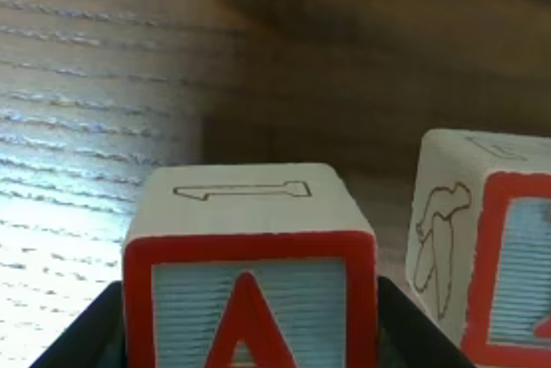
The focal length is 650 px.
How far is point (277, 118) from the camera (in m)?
0.119
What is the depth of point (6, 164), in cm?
12.0
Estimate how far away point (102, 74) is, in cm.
11.8
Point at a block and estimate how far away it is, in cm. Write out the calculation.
Location: (249, 245)
Opposite edges: (124, 310), (374, 310)
Size in the image = 374 − 124 = 250 px
Physical size ≈ 2.9 cm
Depth = focal length × physical size / size in the image = 650 × 2.9 / 250 = 7.5 cm
